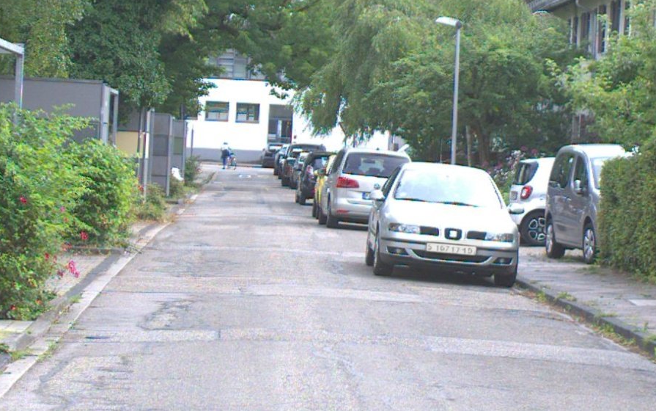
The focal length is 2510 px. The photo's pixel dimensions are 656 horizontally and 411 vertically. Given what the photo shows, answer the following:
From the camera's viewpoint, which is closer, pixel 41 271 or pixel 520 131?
pixel 41 271

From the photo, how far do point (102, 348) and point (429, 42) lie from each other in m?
47.0

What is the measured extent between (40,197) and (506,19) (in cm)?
4018

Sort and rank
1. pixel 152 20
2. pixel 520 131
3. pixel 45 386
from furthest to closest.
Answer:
pixel 520 131 → pixel 152 20 → pixel 45 386

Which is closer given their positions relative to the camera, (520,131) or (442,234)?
(442,234)

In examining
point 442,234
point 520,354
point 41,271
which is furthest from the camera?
point 442,234

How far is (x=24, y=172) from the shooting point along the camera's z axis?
21.3 m

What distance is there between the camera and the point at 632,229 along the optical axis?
34.0m

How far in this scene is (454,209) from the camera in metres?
30.1

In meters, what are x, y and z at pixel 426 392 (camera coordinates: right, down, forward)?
(0.61, 1.16, 15.73)

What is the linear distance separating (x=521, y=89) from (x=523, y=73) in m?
0.60

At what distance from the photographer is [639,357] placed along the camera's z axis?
66.2 ft

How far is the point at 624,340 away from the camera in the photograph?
72.5 feet

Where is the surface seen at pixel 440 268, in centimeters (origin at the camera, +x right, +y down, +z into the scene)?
(142, 79, 3203)

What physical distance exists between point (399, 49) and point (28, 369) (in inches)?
1966

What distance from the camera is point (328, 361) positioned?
1760 cm

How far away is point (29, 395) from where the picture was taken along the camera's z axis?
49.0 ft

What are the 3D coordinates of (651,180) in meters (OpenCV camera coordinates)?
(4.13, -0.31, 32.25)

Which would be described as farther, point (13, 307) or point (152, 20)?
point (152, 20)

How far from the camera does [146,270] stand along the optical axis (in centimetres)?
2900

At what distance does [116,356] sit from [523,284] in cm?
1271

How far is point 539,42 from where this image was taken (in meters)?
61.0

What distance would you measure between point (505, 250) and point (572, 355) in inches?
418
